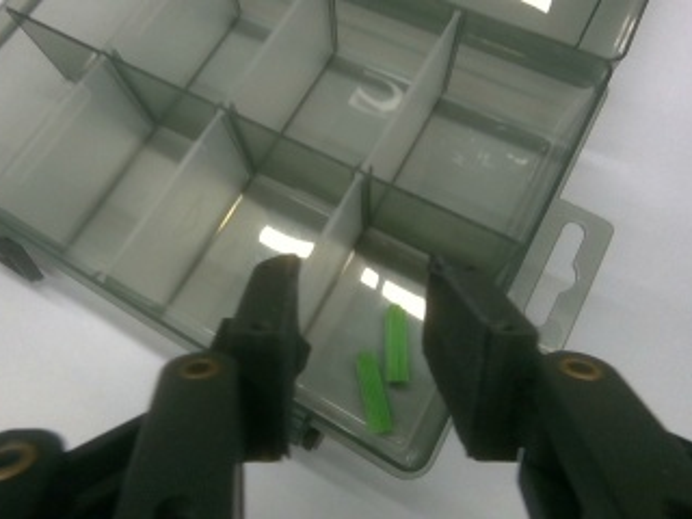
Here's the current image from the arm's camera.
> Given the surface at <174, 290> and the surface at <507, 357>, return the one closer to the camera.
The surface at <507, 357> is in front.
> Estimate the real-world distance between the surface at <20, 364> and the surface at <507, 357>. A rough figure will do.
It's about 7 in.
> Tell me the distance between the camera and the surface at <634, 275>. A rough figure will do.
Depth: 6 in.
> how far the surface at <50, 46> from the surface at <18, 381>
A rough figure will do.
It comes to 5 in.
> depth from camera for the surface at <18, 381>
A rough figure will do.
6 in.
